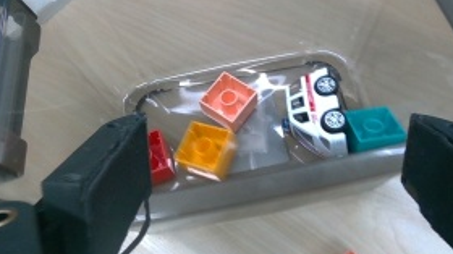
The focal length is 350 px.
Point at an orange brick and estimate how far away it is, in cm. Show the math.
Position in the image: (206, 149)
Opposite edges: (180, 143), (232, 158)
Apparent size = sqrt((232 - 180)**2 + (158 - 143)**2) = 54 px
True size ~ 3.9 cm
Distance from the camera = focal length * true size / apparent size = 350 * 3.9 / 54 = 25.3 cm
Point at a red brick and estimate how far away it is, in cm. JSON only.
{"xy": [160, 157], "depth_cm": 24.7}
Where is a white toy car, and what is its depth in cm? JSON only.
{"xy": [316, 114], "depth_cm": 23.6}
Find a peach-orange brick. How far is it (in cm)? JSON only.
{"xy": [227, 99], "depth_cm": 26.9}
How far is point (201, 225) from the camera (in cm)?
24.7
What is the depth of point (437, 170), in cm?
8.3
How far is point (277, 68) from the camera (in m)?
0.30
